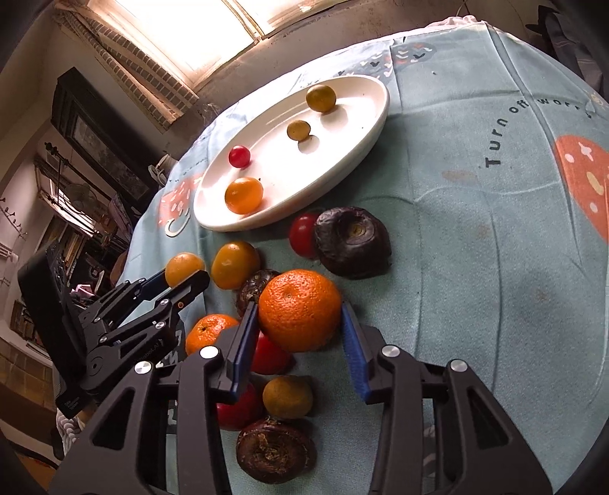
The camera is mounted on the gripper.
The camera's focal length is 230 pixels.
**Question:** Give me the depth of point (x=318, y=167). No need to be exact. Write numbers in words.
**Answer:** two hundred seven millimetres

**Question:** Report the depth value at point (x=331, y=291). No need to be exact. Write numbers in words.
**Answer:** one hundred thirteen millimetres

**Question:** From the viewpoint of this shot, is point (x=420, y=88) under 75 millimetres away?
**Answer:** no

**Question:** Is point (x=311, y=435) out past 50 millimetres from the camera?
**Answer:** yes

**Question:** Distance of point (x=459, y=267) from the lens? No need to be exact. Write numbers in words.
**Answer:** one hundred one millimetres

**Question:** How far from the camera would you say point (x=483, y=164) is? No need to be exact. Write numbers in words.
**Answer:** one hundred fourteen millimetres

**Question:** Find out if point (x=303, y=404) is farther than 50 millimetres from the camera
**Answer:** yes

